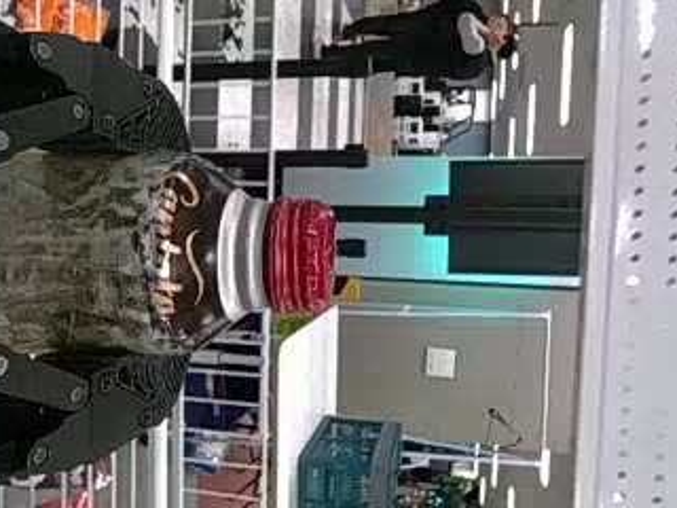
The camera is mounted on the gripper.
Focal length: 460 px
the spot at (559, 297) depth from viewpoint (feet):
6.2
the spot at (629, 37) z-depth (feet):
1.0
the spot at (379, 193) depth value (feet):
6.8
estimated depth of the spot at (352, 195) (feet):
7.0
